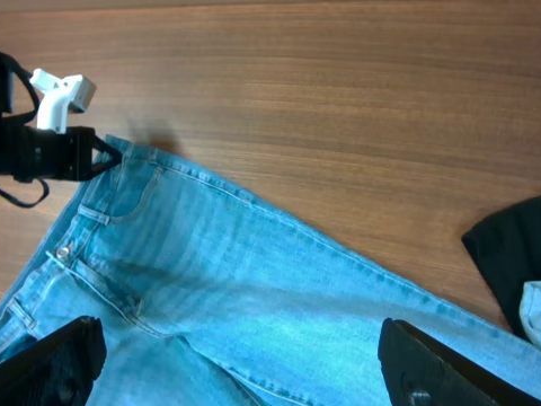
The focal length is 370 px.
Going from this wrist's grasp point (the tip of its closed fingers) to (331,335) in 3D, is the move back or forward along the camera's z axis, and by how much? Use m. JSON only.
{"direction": "forward", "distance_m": 0.304}

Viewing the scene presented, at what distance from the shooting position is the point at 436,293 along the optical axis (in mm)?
402

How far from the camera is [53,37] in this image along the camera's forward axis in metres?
0.625

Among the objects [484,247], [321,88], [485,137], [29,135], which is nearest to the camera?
[29,135]

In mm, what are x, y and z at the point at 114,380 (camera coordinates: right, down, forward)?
(-186, 212, 420)

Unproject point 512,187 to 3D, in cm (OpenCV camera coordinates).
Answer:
(26.2, -1.7, 41.9)

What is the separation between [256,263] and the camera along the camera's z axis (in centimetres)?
44.4

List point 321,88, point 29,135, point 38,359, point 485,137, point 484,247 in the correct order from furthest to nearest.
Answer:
point 321,88 > point 485,137 > point 484,247 > point 29,135 > point 38,359

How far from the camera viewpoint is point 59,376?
0.234 feet

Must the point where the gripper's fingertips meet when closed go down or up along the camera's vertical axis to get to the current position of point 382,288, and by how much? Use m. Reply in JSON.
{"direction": "down", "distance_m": 0.059}

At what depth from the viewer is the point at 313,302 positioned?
41.8cm

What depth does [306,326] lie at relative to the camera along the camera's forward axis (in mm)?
406

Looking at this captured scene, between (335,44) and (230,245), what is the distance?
310mm

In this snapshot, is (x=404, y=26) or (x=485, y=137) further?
(x=404, y=26)

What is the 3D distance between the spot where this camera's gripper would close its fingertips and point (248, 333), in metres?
0.340

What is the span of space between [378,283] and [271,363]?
0.483ft

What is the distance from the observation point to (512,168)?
424 mm

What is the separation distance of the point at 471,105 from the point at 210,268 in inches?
14.63

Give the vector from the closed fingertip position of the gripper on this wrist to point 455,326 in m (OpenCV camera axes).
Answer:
(0.192, 0.089, 0.284)

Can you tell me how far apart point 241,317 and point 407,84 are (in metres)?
0.354

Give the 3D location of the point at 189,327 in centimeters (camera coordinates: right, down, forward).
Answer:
(-9.7, 14.8, 42.9)

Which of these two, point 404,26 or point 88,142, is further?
point 404,26

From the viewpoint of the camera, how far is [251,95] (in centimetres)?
51.3

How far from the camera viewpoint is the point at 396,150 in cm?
45.4

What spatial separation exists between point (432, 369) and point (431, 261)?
1.206 feet

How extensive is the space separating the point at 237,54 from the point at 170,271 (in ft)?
1.069

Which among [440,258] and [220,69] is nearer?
[440,258]
